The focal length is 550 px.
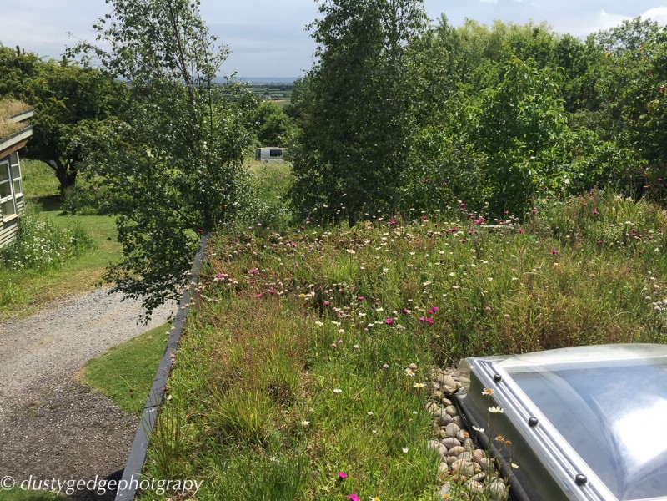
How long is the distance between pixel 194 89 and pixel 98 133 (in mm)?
1726

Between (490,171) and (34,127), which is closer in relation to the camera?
(490,171)

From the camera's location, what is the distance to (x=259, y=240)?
7035mm

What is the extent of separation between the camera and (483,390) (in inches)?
140

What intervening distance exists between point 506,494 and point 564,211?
5.91m

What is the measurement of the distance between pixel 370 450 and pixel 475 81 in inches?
1343

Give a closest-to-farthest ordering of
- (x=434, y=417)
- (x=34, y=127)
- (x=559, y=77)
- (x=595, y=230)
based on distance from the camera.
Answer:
(x=434, y=417) < (x=595, y=230) < (x=559, y=77) < (x=34, y=127)

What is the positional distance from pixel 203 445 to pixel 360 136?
7.79 m

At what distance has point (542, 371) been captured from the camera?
11.5ft

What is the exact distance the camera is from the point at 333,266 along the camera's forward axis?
5730mm

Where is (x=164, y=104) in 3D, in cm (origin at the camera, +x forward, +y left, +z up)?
(880, 271, 233)

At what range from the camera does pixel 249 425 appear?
3346 millimetres

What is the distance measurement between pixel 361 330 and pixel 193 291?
6.14 feet

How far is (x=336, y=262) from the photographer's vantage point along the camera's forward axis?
595 cm

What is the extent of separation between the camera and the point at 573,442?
2.86m

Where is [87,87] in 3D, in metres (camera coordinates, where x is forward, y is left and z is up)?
(27.73, 12.42, 8.24)

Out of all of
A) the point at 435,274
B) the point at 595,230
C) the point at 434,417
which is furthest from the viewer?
the point at 595,230

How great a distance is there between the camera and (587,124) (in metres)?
22.5

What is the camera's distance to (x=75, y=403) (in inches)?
391

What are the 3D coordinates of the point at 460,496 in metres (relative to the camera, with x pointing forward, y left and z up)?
(2.87, -0.67, -1.29)

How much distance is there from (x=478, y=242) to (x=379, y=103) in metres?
4.61

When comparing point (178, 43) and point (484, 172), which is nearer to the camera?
point (178, 43)

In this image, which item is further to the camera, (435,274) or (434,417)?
(435,274)
